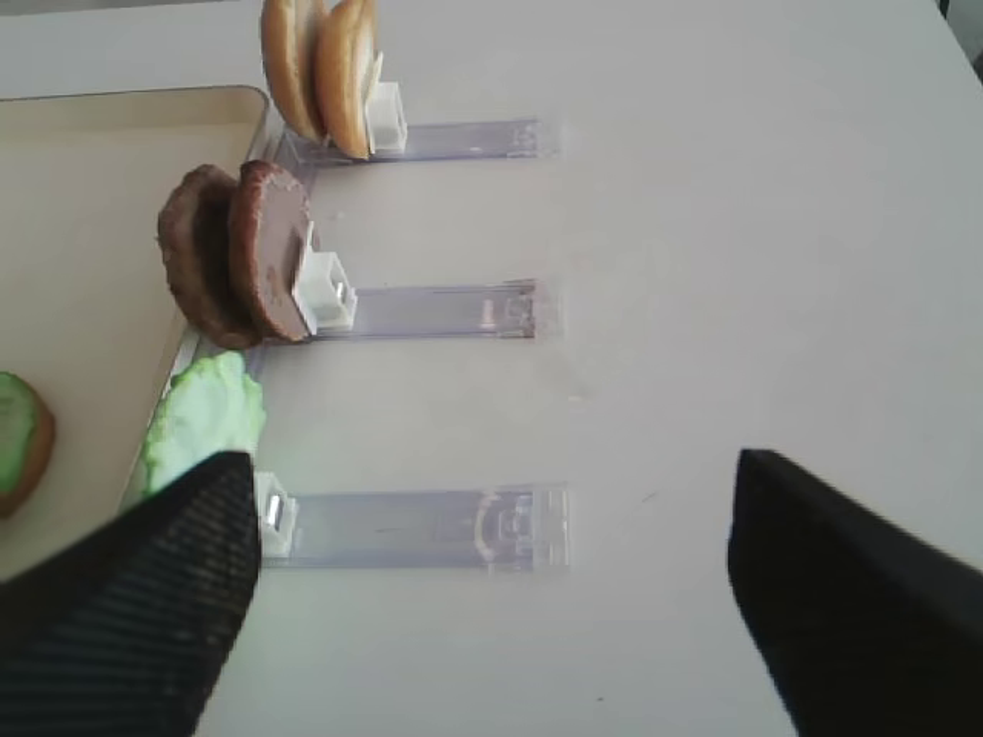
On which side, left or right, of the fingers is the patties at pixel [192, 261]?
Answer: left
How far forward must the end effector still travel before its fingertips draw even with the patties at pixel [192, 261]? Roughly is fine.
Answer: ~9 inches
